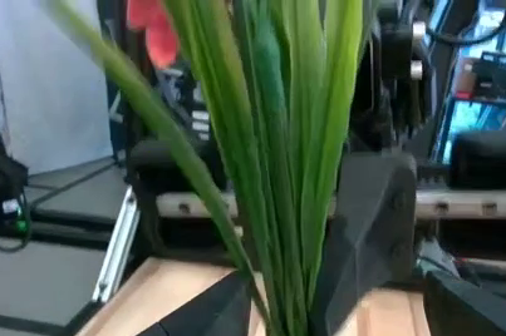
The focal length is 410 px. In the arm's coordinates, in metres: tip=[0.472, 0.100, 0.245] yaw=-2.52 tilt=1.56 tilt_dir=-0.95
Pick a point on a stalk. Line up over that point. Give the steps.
Stalk: pixel (285, 251)
Spot straight below the gripper: below the picture
Gap right in the picture ≈ -0.018 m
Gap up in the picture ≈ 0.002 m
Picture right, in the arm's axes = (cos(yaw), sin(yaw)) = (cos(-2.52), sin(-2.52)) = (-0.813, -0.582)
Picture up, in the arm's axes = (-sin(yaw), cos(yaw)) = (0.582, -0.813)
Move = gap right × picture right + gap up × picture up = -0.018 × (-0.813, -0.582) + 0.002 × (0.582, -0.813) = (0.016, 0.009) m
New position = tip + move = (0.472, 0.100) + (0.016, 0.009) = (0.488, 0.109) m
Distance to move = √(0.016² + 0.009²) = 0.018 m
Lined up before moving (within 0.02 m)? 0.018 < 0.02, so yes
